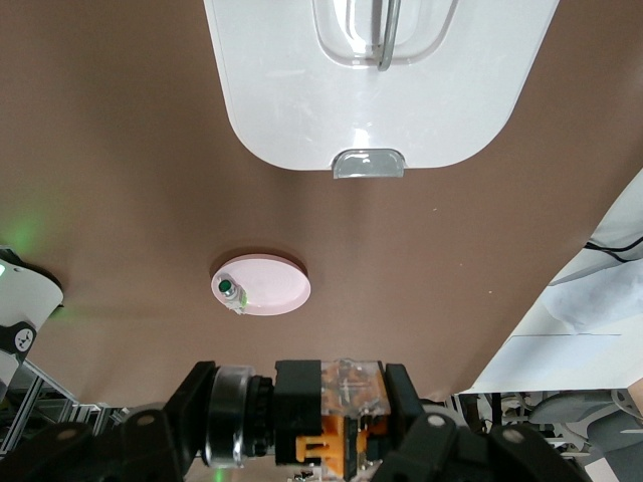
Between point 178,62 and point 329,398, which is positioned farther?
point 178,62

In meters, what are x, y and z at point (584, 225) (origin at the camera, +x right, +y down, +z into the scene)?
(0.443, -0.034, 0.659)

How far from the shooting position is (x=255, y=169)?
537mm

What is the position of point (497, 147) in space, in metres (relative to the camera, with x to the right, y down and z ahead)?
(0.236, -0.134, 0.529)

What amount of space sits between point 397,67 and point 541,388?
4.340 ft

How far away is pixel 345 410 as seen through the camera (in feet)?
0.411

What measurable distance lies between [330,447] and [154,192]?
20.45 inches

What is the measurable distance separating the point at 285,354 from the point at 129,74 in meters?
0.726

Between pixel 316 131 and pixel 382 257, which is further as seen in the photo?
pixel 382 257

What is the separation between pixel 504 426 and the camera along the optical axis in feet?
0.355

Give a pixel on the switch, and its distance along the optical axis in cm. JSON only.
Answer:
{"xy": [348, 402], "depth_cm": 12.9}

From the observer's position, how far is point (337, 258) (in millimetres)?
696

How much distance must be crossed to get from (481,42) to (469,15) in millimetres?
22

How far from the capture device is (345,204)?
23.45 inches

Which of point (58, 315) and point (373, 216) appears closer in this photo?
point (373, 216)

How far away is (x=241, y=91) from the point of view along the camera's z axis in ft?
0.980

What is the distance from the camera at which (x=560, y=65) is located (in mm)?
446

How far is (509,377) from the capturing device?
1175mm
